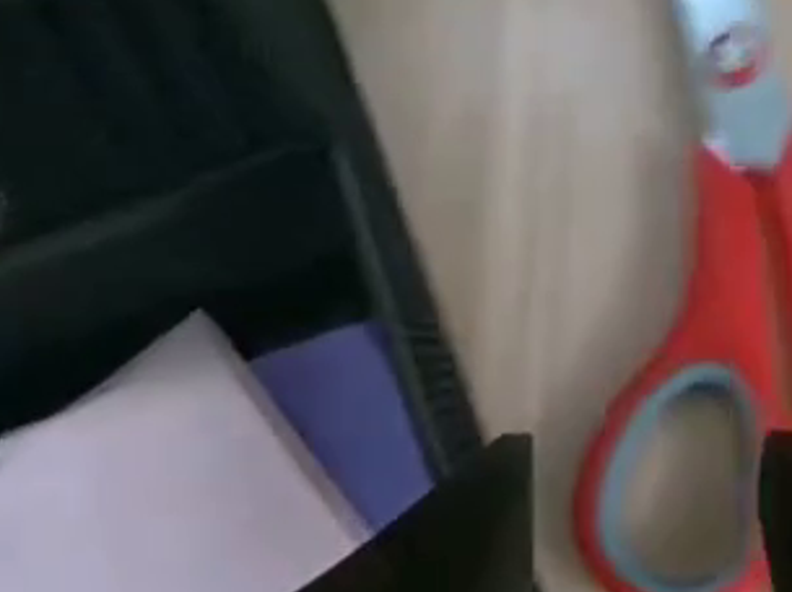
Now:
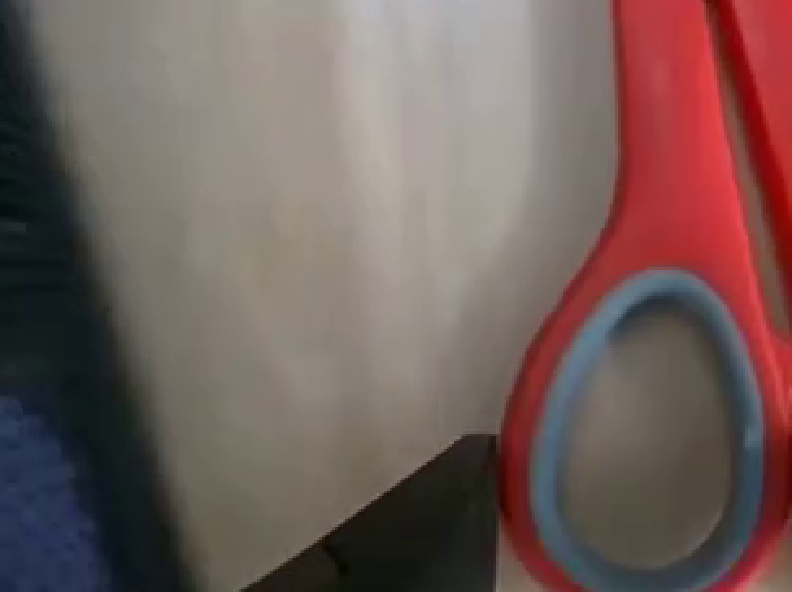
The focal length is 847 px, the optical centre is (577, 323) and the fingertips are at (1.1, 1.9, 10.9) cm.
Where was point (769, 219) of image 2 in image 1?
[790, 339]
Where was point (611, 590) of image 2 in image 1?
[655, 589]
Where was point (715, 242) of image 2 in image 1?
[747, 346]
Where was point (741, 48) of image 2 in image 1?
[781, 218]
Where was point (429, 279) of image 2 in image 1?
[530, 358]
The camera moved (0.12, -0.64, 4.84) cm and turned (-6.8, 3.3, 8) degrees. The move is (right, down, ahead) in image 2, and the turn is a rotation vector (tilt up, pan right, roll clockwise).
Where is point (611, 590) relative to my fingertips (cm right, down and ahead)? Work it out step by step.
In image 1: (655, 589)
Lens distortion: small
With the camera's turn undone = (655, 589) rotated by (6.8, -3.3, -8) degrees = (633, 472)
Parallax in y = 472 - 590 = -118 px
Pixels from centre = 472 - 323 = 149 px
Depth = (focal length × move down - pixels from centre × move ahead) / parallax = (847 × (-0.64) - 149 × 4.84) / (-118) = (-542.08 - 721.16) / (-118) = -1263.24 / (-118) = 10.7 cm
Right of the camera = (x - centre x) × depth / focal length = (611 - 577) × 10.7 / 847 = 0.4 cm
Down from the camera = (y - centre y) × depth / focal length = (590 - 323) × 10.7 / 847 = 3.4 cm
From the fingertips = (right, down, depth) - fingertips = (0.4, 3.4, 10.7) - (1.1, 1.9, 10.9) = (-0.7, 1.5, -0.2) cm
Between the fingers? maybe
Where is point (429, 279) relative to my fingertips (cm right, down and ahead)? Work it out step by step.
In image 1: (530, 358)
Lens distortion: small
With the camera's turn undone = (530, 358) rotated by (6.8, -3.3, -8) degrees = (479, 267)
Parallax in x = 479 - 429 = 50 px
Pixels from centre = 479 - 577 = -98 px
Depth = (focal length × move right - pixels from centre × move ahead) / parallax = (847 × 0.12 - (-98) × 4.84) / 50 = (101.64 - (-474.32)) / 50 = 575.96 / 50 = 11.5 cm
Right of the camera = (x - centre x) × depth / focal length = (429 - 577) × 11.5 / 847 = -2.0 cm
Down from the camera = (y - centre y) × depth / focal length = (279 - 323) × 11.5 / 847 = -0.6 cm
From the fingertips = (right, down, depth) - fingertips = (-2.0, -0.6, 11.5) - (1.1, 1.9, 10.9) = (-3.1, -2.5, 0.6) cm
Between the fingers? no
